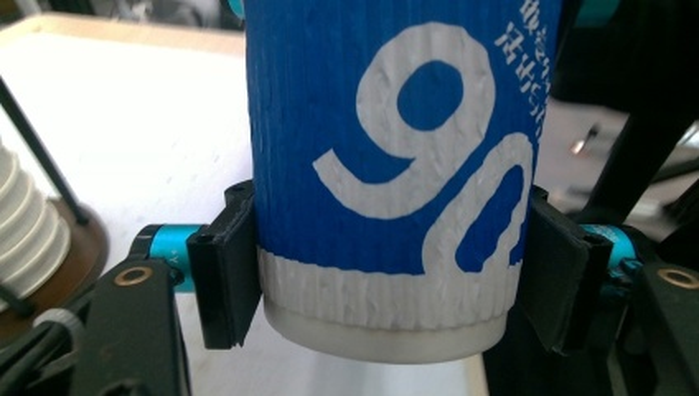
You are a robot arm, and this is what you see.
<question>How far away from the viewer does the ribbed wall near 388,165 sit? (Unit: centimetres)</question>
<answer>approx. 6.7 centimeters</answer>
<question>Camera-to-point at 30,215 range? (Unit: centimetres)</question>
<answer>approx. 18.9 centimeters</answer>
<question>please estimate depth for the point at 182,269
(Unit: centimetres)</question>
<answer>approx. 7.7 centimeters</answer>
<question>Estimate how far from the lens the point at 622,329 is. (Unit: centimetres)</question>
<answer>approx. 7.2 centimeters</answer>
